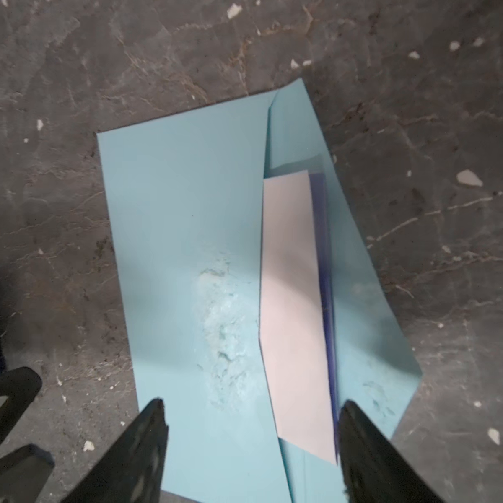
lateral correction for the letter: Right
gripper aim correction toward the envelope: Left by 4.2 cm, up by 3.3 cm
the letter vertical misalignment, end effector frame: Up by 0.3 cm
